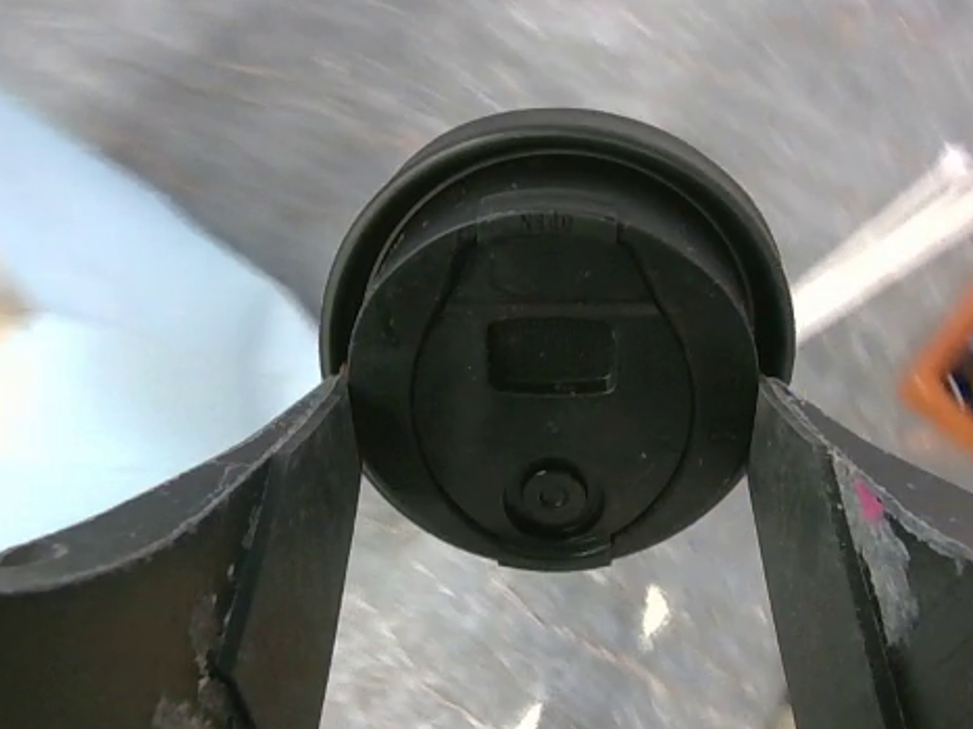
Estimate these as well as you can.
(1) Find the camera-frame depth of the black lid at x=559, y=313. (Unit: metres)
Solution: It's 0.132 m away.
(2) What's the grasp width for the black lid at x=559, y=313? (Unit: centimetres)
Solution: Around 7.8 cm, I'd say.
